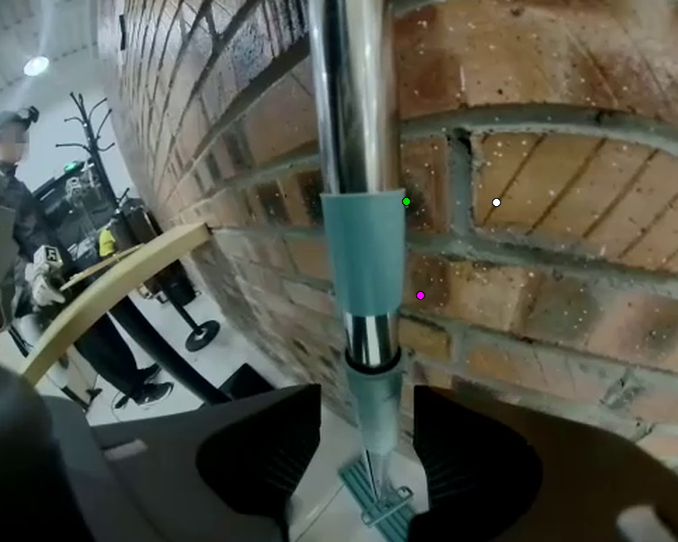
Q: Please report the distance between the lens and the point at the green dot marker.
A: 10.8 centimetres from the camera.
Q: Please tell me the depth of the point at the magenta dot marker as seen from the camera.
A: 13.8 centimetres, roughly.
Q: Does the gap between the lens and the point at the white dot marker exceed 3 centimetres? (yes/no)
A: yes
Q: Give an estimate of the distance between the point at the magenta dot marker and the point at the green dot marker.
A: 6.6 centimetres or so.
